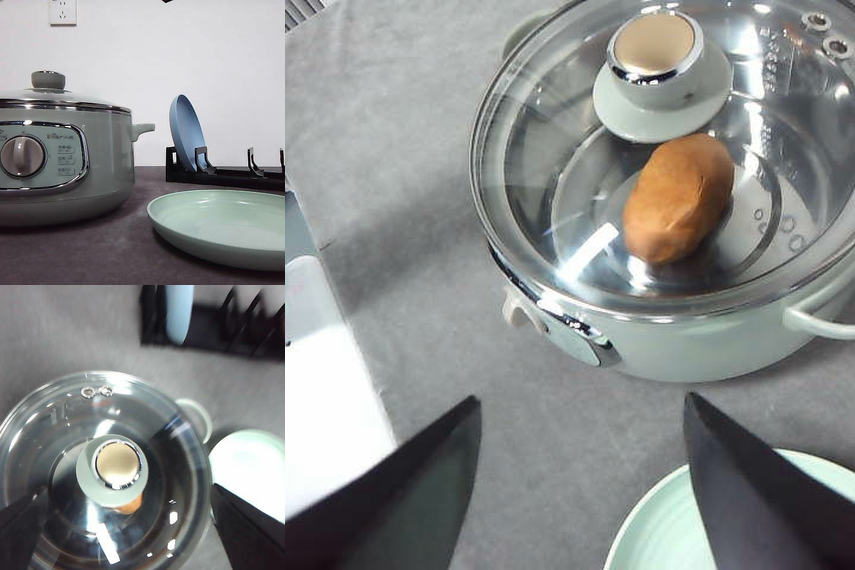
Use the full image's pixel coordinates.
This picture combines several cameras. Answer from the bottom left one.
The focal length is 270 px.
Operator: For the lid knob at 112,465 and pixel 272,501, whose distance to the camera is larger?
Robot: pixel 272,501
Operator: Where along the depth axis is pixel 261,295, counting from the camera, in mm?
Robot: 557
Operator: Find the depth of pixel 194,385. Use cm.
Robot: 53.1
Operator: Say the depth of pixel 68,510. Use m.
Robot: 0.367
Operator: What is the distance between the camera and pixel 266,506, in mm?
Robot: 483
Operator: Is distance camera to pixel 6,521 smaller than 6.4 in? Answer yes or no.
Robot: yes
